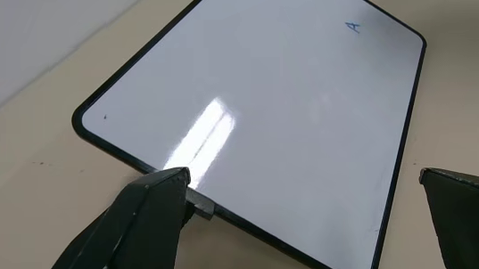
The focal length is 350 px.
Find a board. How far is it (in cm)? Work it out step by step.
Location: (259, 102)
Edge pixels: (161, 30), (399, 165)
Size in pixels = √((399 − 161)² + (165 − 30)²) = 274 px
Real size ≈ 20.2 cm
Distance from the camera = focal length × real size ÷ size in pixels = 350 × 20.2 ÷ 274 = 25.8 cm
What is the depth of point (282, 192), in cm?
22.2
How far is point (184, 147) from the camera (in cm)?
21.3
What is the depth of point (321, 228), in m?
0.220
